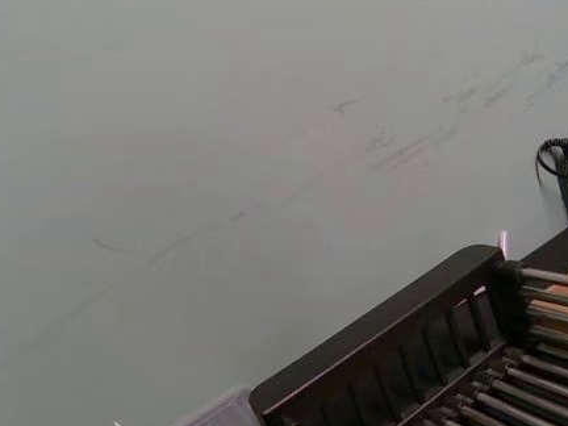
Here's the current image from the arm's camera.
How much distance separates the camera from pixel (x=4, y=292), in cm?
In this image, the depth of pixel (x=4, y=292) is roughly 36.7 centimetres.

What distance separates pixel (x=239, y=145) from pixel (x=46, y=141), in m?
Between pixel (x=239, y=145) and pixel (x=46, y=141), the distance is 0.142 metres.

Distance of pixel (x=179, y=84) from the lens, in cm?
The z-distance from the camera to pixel (x=179, y=84) is 38.6 centimetres.

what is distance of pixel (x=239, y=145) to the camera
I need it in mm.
The estimated depth of pixel (x=239, y=145) from the camera is 414 millimetres.

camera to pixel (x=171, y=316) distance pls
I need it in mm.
The estimated depth of pixel (x=171, y=316) from the camera is 418 millimetres.

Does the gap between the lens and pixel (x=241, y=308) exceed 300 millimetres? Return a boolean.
True

